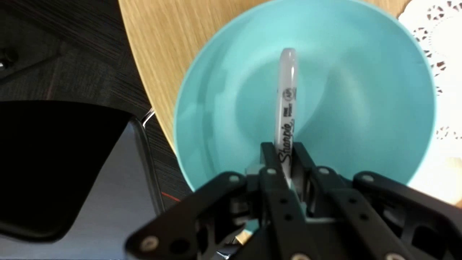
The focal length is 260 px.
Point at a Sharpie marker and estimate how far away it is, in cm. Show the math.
Pixel: (287, 97)
Edge pixels: (276, 116), (294, 117)
Apparent size = sqrt((294 - 276)**2 + (117 - 116)**2) = 18 px
Real size ~ 1.0 cm
Depth = focal length * real size / apparent size = 260 * 1.0 / 18 = 14.4 cm
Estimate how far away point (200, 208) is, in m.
0.10
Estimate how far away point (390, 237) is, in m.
0.08
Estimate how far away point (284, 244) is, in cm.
7.4
